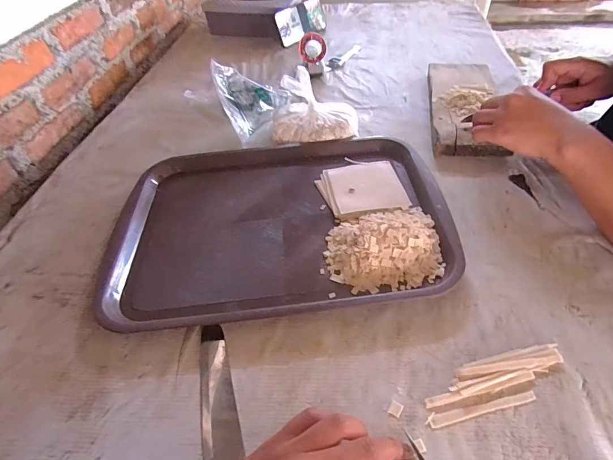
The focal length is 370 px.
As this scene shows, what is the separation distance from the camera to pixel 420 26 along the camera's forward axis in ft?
3.191

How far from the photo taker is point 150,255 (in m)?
0.467

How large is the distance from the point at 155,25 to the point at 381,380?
3.588 ft

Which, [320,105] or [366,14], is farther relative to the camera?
[366,14]

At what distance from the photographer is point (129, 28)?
930 millimetres

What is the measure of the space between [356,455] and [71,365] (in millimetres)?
307

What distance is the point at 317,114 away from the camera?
602mm

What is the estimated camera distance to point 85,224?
0.531 m

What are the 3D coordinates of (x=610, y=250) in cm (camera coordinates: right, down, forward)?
(36.3, 2.4, 41.0)

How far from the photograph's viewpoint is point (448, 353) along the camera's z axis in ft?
1.152

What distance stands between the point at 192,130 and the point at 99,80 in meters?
0.301

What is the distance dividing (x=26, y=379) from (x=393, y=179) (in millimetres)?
476

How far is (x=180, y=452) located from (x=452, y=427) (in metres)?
0.233

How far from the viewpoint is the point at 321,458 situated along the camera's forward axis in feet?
0.827

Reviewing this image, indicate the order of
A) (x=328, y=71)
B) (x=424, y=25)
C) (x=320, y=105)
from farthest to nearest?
(x=424, y=25), (x=328, y=71), (x=320, y=105)

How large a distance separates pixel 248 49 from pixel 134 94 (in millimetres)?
314

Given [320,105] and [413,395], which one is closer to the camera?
[413,395]

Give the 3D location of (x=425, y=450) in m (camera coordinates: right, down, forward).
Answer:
(0.100, 0.182, 0.296)

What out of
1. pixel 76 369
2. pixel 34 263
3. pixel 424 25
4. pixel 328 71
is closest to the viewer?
pixel 76 369

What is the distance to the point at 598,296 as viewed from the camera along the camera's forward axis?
374 mm

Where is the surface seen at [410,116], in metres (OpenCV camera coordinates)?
(0.195, -0.211, 0.666)

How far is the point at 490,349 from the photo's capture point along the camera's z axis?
34.9 centimetres

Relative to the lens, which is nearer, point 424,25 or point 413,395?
point 413,395
